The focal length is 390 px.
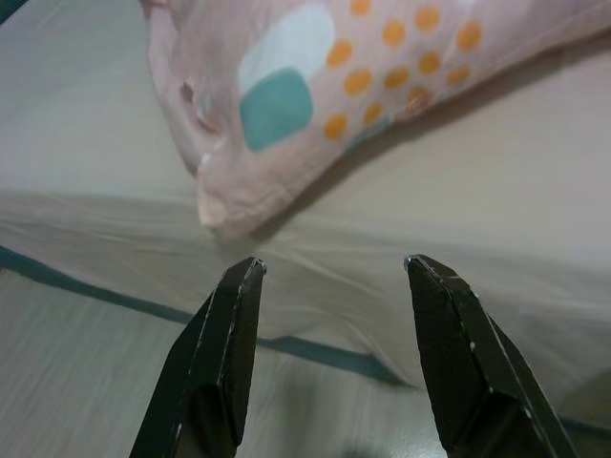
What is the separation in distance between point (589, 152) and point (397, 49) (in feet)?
0.548

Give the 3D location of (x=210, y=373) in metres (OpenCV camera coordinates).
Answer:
(-0.018, 0.026, 0.069)

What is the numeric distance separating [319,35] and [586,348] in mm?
279

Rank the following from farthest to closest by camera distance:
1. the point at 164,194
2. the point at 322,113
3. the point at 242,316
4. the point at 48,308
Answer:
the point at 48,308 → the point at 164,194 → the point at 322,113 → the point at 242,316

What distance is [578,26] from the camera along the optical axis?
25.7 cm

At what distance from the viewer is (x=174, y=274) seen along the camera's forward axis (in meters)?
0.438

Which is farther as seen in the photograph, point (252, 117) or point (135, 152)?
point (135, 152)

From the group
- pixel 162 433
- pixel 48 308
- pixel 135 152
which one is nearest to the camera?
pixel 162 433

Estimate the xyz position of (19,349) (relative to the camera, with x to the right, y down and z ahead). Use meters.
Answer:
(-0.627, 0.260, 0.832)

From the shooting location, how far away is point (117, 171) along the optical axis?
391mm

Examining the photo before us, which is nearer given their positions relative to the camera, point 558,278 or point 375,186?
point 558,278

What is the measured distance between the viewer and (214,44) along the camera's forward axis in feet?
0.917

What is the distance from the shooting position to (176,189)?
349mm

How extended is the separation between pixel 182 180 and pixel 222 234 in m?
0.103

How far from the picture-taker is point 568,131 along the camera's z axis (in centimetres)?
29.0

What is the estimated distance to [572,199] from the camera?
0.871 ft

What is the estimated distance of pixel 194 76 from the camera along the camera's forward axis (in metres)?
0.320

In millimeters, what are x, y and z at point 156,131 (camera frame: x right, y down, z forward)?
(-161, -102, 403)

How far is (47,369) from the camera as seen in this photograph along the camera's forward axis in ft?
2.629

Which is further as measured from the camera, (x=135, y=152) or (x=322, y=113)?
(x=135, y=152)

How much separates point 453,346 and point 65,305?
3.238ft

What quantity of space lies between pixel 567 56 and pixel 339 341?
1.167 ft

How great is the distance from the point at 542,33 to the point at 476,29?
0.053 metres
